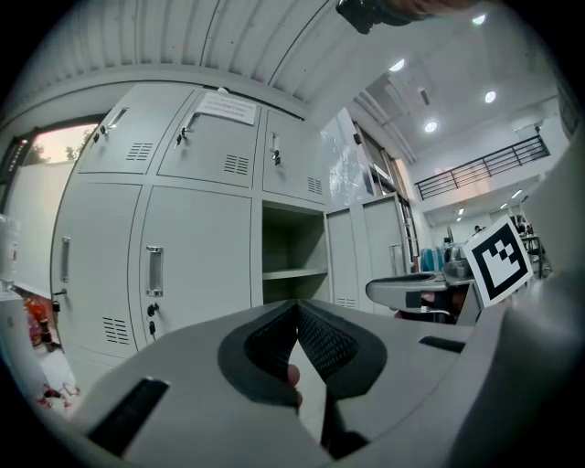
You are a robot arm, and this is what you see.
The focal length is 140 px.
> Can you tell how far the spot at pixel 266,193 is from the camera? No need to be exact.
0.4m from the camera.
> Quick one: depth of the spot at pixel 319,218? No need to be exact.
Looks like 0.6m.
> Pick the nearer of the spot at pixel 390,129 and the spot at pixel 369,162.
The spot at pixel 369,162, by the look of it.
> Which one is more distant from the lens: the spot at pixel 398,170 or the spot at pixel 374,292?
The more distant is the spot at pixel 398,170.
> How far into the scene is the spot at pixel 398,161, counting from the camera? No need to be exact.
I'd say 5.0m.
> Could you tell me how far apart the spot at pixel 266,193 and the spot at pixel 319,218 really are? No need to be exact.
That's roughly 0.3m.
